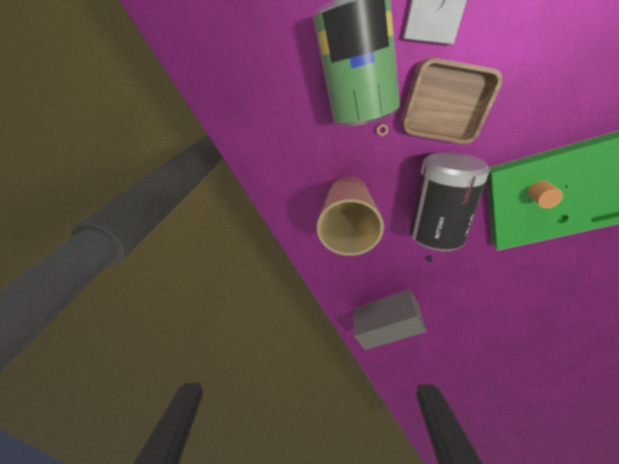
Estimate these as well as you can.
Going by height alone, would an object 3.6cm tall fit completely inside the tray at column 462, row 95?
No.
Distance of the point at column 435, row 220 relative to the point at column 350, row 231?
10.8cm.
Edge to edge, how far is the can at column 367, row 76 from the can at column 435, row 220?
7.5cm.
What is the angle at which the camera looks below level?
57 degrees.
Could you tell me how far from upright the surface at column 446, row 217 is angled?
77 degrees.
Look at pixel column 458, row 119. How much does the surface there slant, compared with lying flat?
0 degrees.
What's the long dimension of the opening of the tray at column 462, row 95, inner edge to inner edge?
8.2cm.
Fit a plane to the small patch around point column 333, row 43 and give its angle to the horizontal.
36 degrees.
